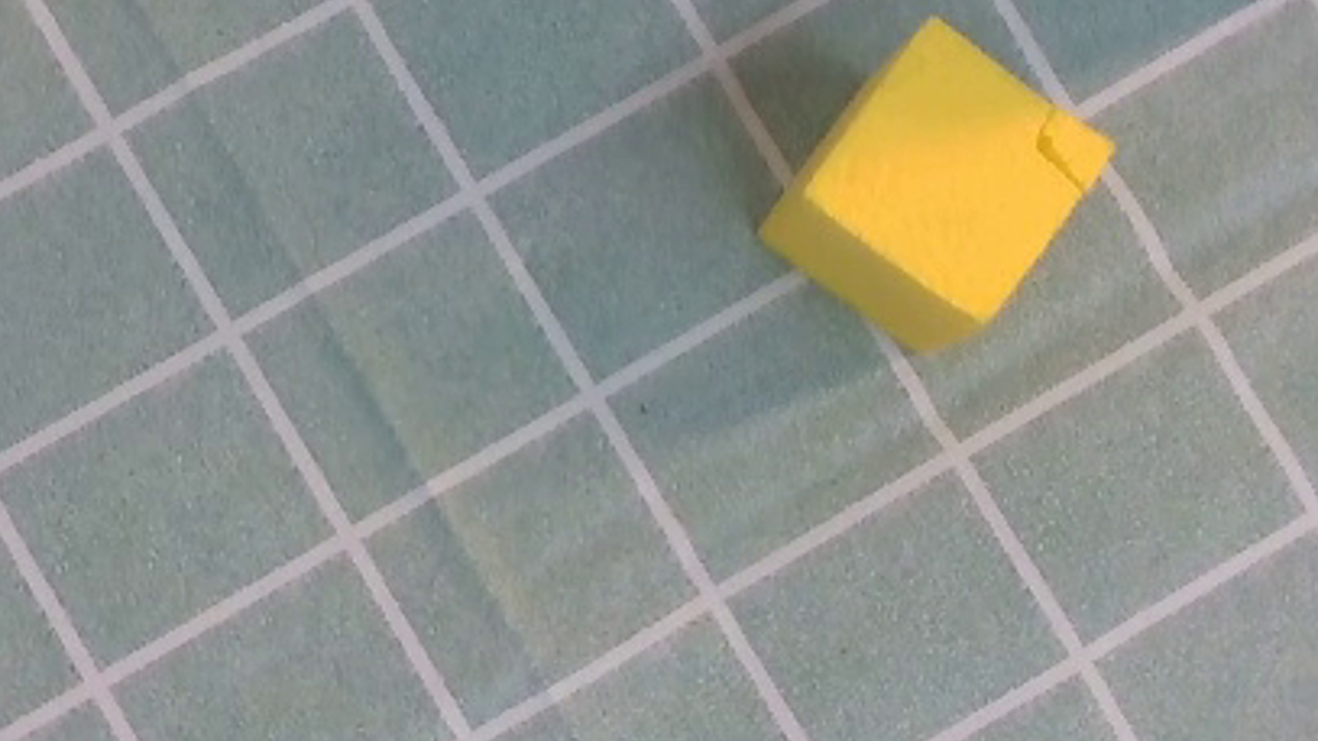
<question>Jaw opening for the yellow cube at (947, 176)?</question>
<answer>3.6 centimetres</answer>
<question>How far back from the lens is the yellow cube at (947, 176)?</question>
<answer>30.5 centimetres</answer>
